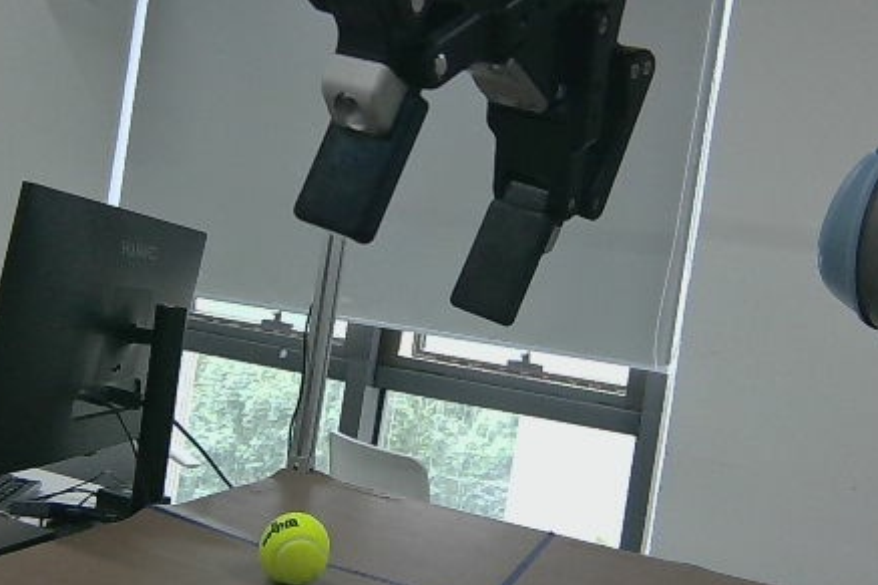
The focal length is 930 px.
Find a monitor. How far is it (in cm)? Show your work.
Pixel: (79, 374)
Opposite edges: (63, 459), (116, 207)
Size in pixels = √((116 − 63)² + (459 − 207)²) = 258 px
Physical size ≈ 31.1 cm
Depth = focal length × physical size ÷ size in pixels = 930 × 31.1 ÷ 258 = 112.1 cm
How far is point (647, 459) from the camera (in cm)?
246.8
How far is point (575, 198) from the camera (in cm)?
29.5
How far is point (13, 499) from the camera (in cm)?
131.5
